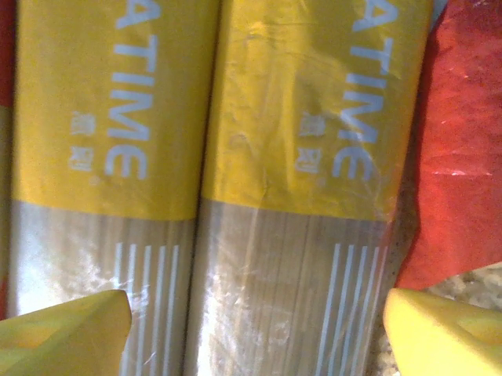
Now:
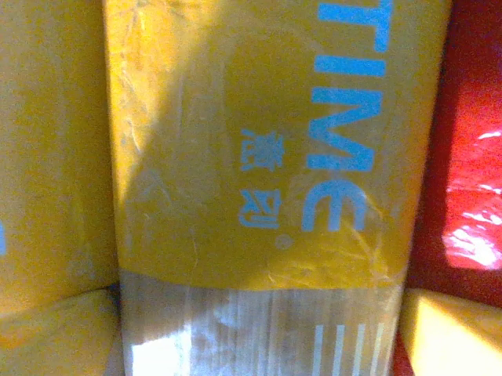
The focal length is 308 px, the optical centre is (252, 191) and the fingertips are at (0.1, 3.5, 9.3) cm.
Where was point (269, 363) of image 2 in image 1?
[303, 268]
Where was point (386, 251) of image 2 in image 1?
[382, 197]
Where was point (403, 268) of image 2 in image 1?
[392, 210]
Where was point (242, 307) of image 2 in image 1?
[289, 225]
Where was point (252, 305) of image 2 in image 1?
[296, 224]
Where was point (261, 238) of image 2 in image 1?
[307, 178]
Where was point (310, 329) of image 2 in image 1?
[331, 246]
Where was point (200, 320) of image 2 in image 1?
[261, 233]
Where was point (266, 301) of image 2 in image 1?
[305, 223]
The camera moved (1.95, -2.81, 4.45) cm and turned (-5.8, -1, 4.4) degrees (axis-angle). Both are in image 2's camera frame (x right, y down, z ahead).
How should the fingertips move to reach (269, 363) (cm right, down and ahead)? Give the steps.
Match in image 1: (303, 268)
Lens distortion: small
With the camera's turn undone = (303, 268) rotated by (5.8, 1, -4.4) degrees = (312, 232)
Shift in y = 232 - 363 = -131 px
Pixels from centre = 232 - 191 = 41 px
Depth = (focal length * move down - pixels from centre * move ahead) / shift = (308 * (-2.81) - 41 * 4.45) / (-131) = (-865.48 - 182.45) / (-131) = -1047.93 / (-131) = 8.0 cm
Right of the camera = (x - centre x) * depth / focal length = (269 - 252) * 8.0 / 308 = 0.4 cm
Down from the camera = (y - centre y) * depth / focal length = (363 - 191) * 8.0 / 308 = 4.5 cm
Offset = (right, down, depth) - fingertips = (0.4, 4.5, 8.0) - (0.1, 3.5, 9.3) = (0.3, 1.0, -1.3) cm
Between the fingers? yes
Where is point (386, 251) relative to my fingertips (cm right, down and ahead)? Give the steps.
Match in image 1: (382, 197)
Lens distortion: small
With the camera's turn undone = (382, 197) rotated by (5.8, 1, -4.4) degrees = (388, 155)
Shift in y = 155 - 251 = -96 px
Pixels from centre = 155 - 191 = -36 px
Depth = (focal length * move down - pixels from centre * move ahead) / shift = (308 * (-2.81) - (-36) * 4.45) / (-96) = (-865.48 - (-160.2)) / (-96) = -705.28 / (-96) = 7.3 cm
Right of the camera = (x - centre x) * depth / focal length = (386 - 252) * 7.3 / 308 = 3.2 cm
Down from the camera = (y - centre y) * depth / focal length = (251 - 191) * 7.3 / 308 = 1.4 cm
Offset = (right, down, depth) - fingertips = (3.2, 1.4, 7.3) - (0.1, 3.5, 9.3) = (3.1, -2.1, -2.0) cm
Between the fingers? no
